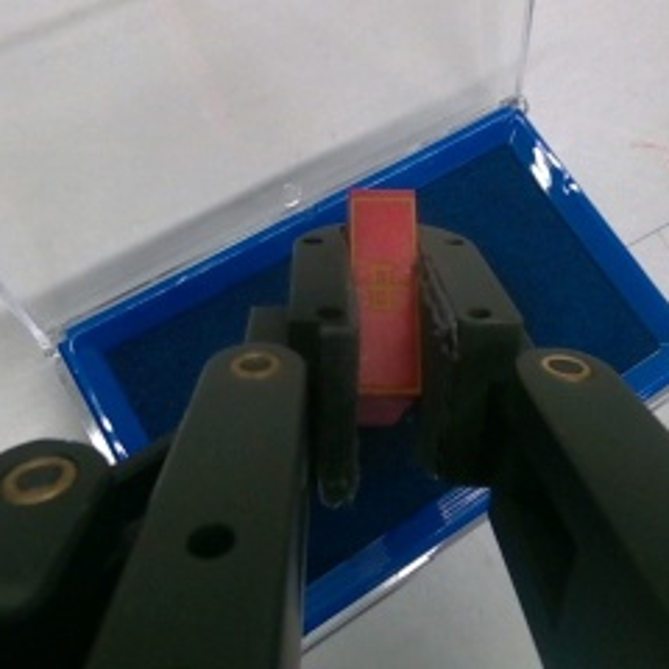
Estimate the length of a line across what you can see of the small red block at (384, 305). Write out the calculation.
Actual size ≈ 4.2 cm
Edges: (381, 190), (389, 424)
Size in the image = √((389 − 381)² + (424 − 190)²) = 234 px
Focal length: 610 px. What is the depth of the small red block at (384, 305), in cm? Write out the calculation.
Depth = focal length × actual size / size in the image = 610 × 4.2 / 234 = 10.9 cm
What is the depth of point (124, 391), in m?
0.134
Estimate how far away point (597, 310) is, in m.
0.149
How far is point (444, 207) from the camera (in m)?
0.155
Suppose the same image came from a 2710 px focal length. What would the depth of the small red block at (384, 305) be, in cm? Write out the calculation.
Depth = focal length × actual size / size in the image = 2710 × 4.2 / 234 = 48.6 cm
